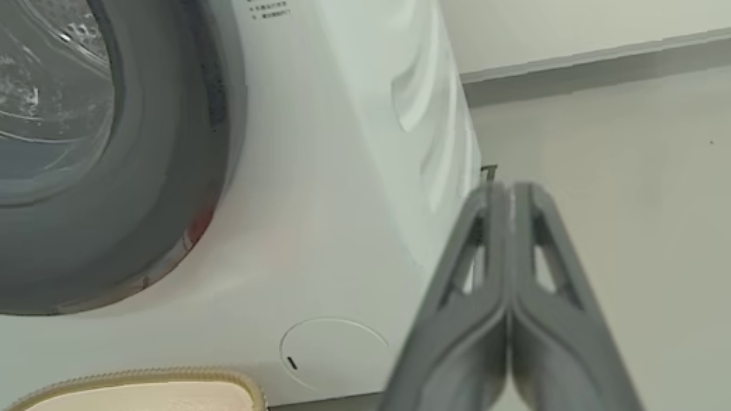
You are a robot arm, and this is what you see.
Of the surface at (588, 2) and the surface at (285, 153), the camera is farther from the surface at (588, 2).
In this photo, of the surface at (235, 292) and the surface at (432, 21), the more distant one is the surface at (432, 21).
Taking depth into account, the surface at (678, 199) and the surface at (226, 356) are 0.59m apart.
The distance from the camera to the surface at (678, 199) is 0.86m.
